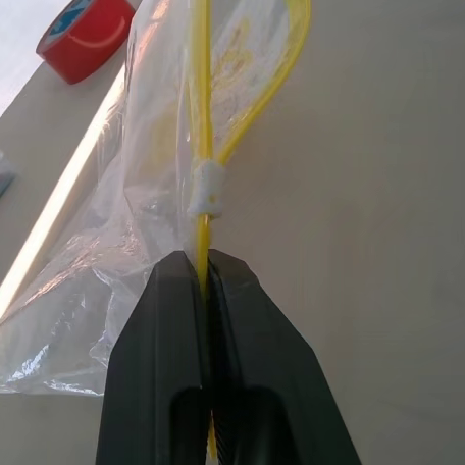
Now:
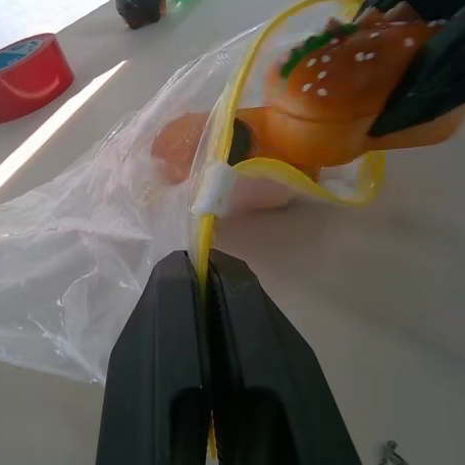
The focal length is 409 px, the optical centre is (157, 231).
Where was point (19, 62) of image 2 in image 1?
[82, 16]
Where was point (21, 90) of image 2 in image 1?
[92, 41]
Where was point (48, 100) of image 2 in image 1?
[119, 42]
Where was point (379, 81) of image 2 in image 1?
out of view
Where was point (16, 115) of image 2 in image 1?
[94, 68]
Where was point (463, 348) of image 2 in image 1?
out of view
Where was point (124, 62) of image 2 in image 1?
out of view
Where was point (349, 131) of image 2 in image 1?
out of view
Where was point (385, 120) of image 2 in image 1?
out of view
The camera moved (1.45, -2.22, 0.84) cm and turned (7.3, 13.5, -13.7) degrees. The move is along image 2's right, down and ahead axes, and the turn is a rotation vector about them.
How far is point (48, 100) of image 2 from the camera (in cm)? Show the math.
In image 1: (119, 42)
Lens distortion: small
With the camera's turn undone = (119, 42) rotated by (-7.3, -13.5, 13.7) degrees = (63, 81)
Disparity in y = 81 - 100 = -19 px
Pixels from centre = 81 - 231 = -150 px
Depth = (focal length * move down - pixels from centre * move ahead) / disparity = (409 * (-2.22) - (-150) * 0.84) / (-19) = (-907.98 - (-126)) / (-19) = -781.98 / (-19) = 41.2 cm
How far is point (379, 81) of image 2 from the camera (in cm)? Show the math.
In image 1: out of view, so can't triangulate
Depth by eye ~ 12.6 cm
